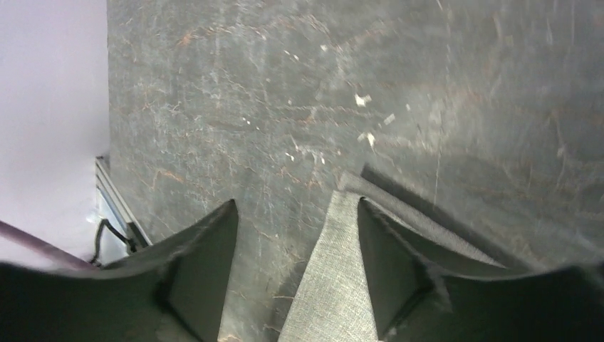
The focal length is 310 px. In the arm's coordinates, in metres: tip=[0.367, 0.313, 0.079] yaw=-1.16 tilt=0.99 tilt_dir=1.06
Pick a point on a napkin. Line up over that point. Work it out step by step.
Napkin: at (335, 285)
Where the gripper would land: (369, 185)
Gap right in the picture: about -0.023 m
Gap up in the picture: about -0.076 m
Picture right, in the arm's axes = (cos(yaw), sin(yaw)) = (cos(-1.16), sin(-1.16)) = (0.399, -0.917)
Picture up, in the arm's axes = (-sin(yaw), cos(yaw)) = (0.917, 0.399)
Move = gap right * picture right + gap up * picture up = -0.023 * (0.399, -0.917) + (-0.076) * (0.917, 0.399) = (-0.079, -0.009) m
Target = tip + move = (0.367, 0.313) + (-0.079, -0.009) = (0.288, 0.304) m
Distance to move = sqrt((-0.079)^2 + (-0.009)^2) = 0.080 m
Lined up before moving (within 0.02 m)? 0.080 >= 0.02, so no
